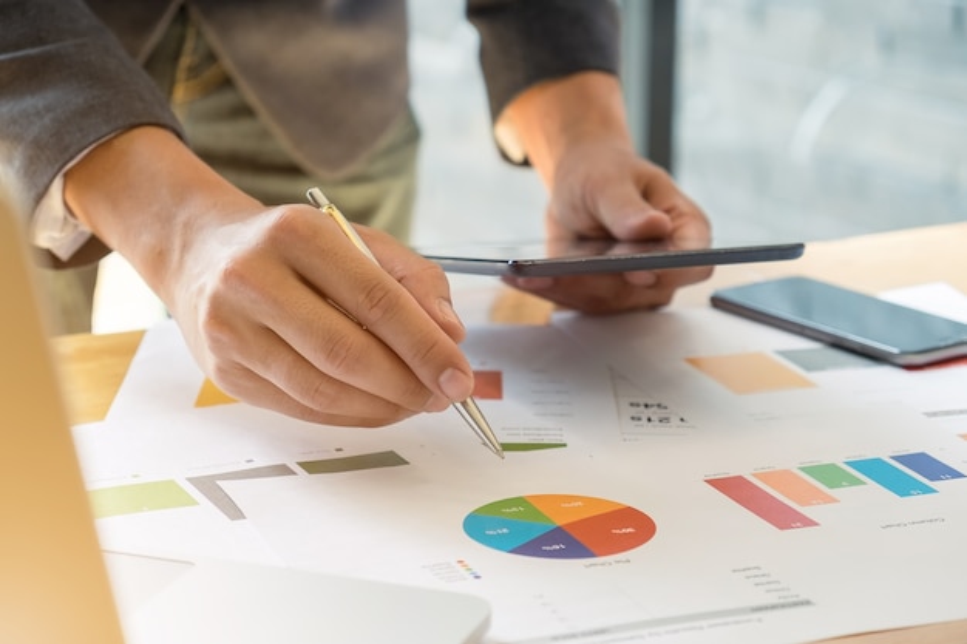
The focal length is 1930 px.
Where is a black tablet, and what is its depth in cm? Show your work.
Location: (598, 255)
Opposite edges: (419, 252), (802, 252)
Size in the image = 802 - 419 = 383 px
Real size ≈ 17.5 cm
Depth = focal length · real size / size in the image = 1930 · 17.5 / 383 = 88.2 cm
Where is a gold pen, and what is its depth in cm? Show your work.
Location: (359, 241)
Opposite edges: (315, 189), (501, 457)
Size in the image = √((501 - 315)² + (457 - 189)²) = 326 px
Real size ≈ 13.6 cm
Depth = focal length · real size / size in the image = 1930 · 13.6 / 326 = 80.5 cm
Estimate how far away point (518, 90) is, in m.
1.20
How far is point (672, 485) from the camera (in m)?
0.77
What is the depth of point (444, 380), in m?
0.76
